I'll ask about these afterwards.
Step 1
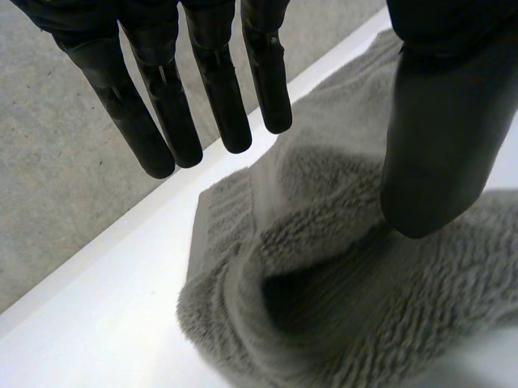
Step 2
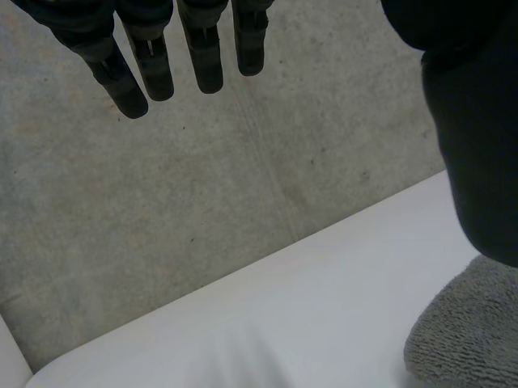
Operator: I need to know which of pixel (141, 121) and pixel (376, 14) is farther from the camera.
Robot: Pixel (376, 14) is deeper.
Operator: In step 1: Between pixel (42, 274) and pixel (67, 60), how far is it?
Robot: Around 37.6 cm.
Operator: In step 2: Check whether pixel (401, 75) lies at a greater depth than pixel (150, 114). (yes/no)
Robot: yes
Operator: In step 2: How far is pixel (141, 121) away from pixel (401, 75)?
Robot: Roughly 61.2 cm.
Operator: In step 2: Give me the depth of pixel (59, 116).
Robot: Close to 58.7 cm.
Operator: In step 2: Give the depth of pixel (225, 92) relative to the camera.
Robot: 66.1 cm, roughly.
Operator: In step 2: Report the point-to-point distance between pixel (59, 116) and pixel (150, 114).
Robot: Just about 16.2 cm.
